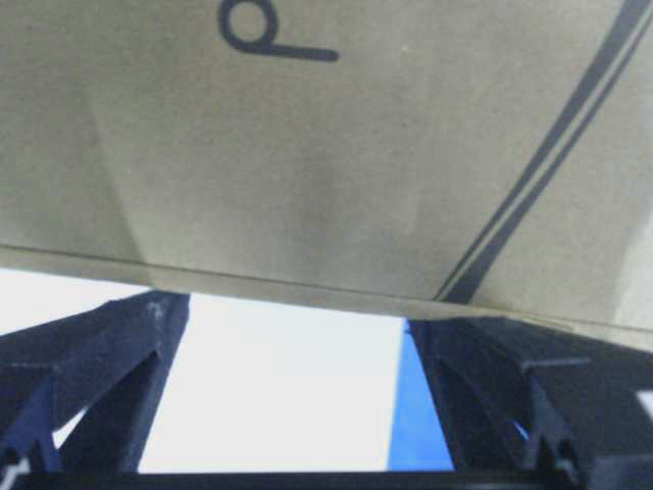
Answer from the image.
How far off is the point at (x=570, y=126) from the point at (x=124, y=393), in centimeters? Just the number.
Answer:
9.5
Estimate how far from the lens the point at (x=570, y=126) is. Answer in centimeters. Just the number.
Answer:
10.2
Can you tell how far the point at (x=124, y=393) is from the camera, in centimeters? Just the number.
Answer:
12.8
